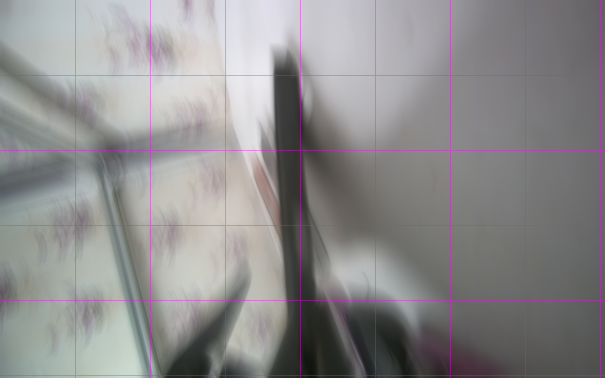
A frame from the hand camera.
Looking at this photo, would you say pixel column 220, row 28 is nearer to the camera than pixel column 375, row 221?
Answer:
no
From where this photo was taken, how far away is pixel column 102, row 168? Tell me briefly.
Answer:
Somewhere near 57.7 cm.
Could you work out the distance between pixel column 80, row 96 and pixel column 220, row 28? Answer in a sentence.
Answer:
That's roughly 36.6 cm.
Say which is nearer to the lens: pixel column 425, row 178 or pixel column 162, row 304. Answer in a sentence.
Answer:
That would be pixel column 425, row 178.
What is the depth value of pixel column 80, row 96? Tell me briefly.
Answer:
Somewhere near 44.7 cm.
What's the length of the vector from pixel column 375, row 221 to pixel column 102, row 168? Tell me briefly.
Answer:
Straight line: 75.7 cm.
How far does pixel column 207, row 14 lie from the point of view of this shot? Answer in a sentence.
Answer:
Its depth is about 35.6 cm.
